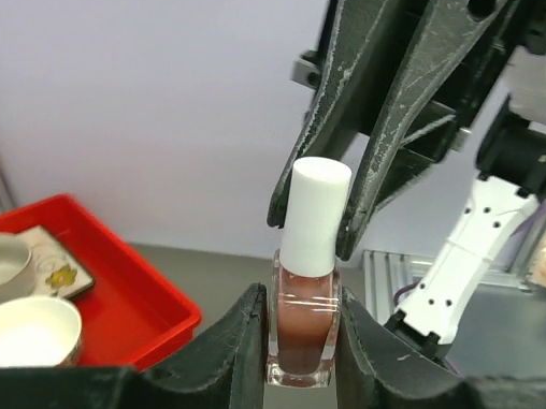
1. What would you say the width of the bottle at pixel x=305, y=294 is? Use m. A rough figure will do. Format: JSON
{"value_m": 0.02}
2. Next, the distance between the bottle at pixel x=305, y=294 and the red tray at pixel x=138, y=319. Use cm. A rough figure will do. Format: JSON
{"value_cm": 62}
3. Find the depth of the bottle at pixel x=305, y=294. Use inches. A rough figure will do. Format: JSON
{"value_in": 5}
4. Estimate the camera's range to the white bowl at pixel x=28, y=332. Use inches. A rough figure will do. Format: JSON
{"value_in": 22}
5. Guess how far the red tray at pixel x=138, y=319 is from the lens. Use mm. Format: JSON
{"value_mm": 667}
